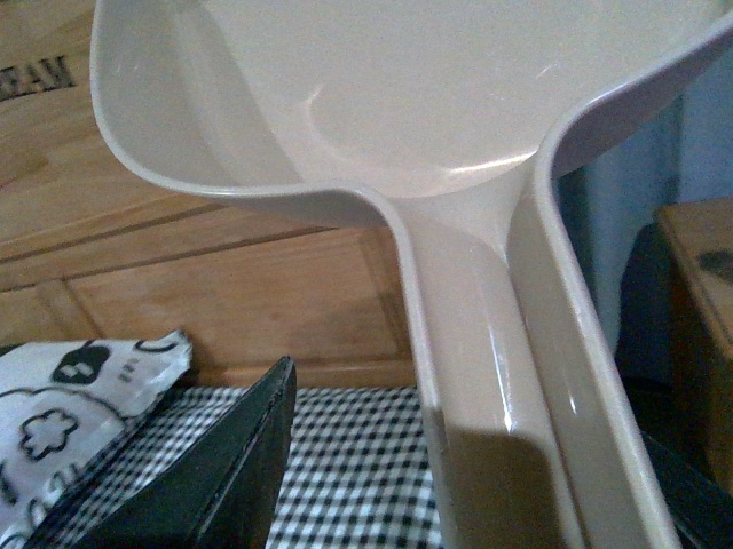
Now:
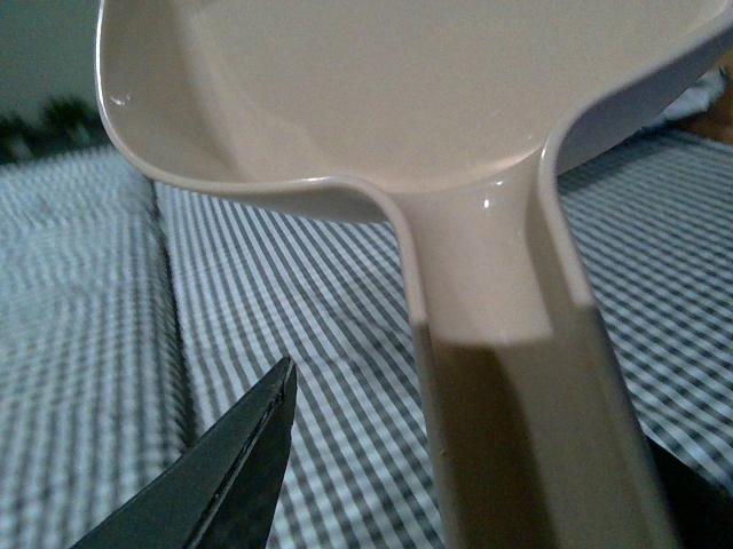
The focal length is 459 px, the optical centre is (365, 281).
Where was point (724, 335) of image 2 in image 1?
out of view
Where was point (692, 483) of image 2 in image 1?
on the gripper
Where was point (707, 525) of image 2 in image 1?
on the gripper
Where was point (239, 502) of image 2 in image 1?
on the gripper
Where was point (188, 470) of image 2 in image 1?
on the gripper
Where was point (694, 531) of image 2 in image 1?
on the gripper
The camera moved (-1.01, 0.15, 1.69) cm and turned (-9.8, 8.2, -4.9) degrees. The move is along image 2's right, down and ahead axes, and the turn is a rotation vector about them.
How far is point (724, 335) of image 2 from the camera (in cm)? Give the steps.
In image 1: out of view, so can't triangulate
Depth by eye ≈ 47.7 cm
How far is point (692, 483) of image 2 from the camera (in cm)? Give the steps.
In image 1: it moves with the camera, so can't triangulate
Depth by eye ≈ 7.0 cm
